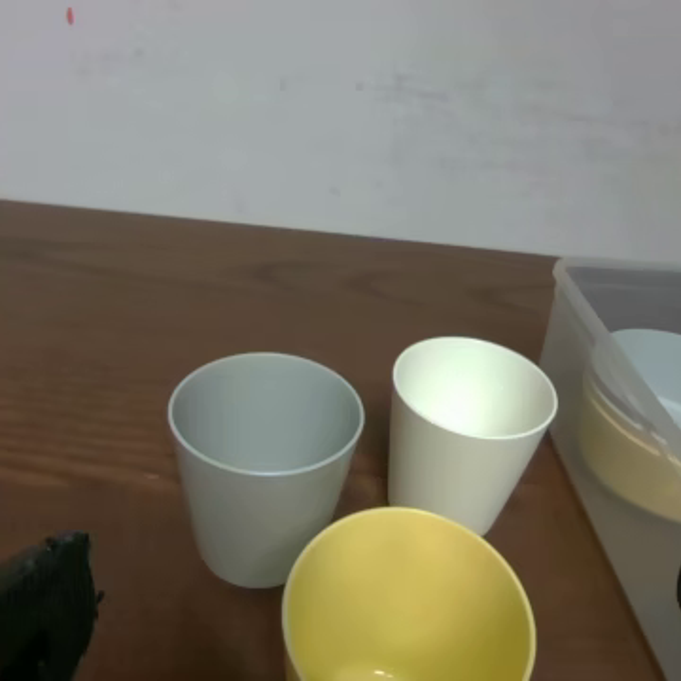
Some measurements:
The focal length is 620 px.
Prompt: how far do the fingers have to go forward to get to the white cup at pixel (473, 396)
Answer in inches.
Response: Around 8.1 in.

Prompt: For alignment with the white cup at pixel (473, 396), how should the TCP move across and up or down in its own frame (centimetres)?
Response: Right 5.1 cm, down 9.5 cm.

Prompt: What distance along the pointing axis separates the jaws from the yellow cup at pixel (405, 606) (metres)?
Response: Around 0.090 m.

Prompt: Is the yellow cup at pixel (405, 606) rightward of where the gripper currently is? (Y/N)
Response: Y.

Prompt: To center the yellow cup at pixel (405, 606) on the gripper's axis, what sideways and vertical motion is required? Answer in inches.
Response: Right 0.5 in, down 4.5 in.

